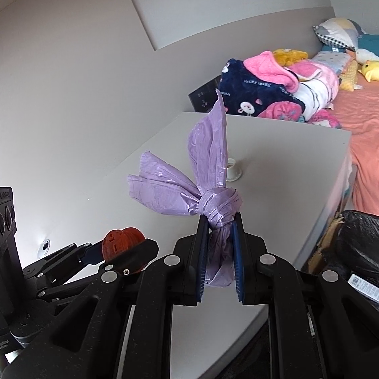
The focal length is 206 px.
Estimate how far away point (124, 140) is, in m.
0.516
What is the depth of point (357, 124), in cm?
71.3
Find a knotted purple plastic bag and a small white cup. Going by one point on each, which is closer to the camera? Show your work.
Knotted purple plastic bag: pixel (200, 172), depth ≈ 13.5 cm
Small white cup: pixel (234, 169), depth ≈ 31.6 cm
Compare the depths: 13.5 < 31.6
Answer: knotted purple plastic bag
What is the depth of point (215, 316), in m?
0.181
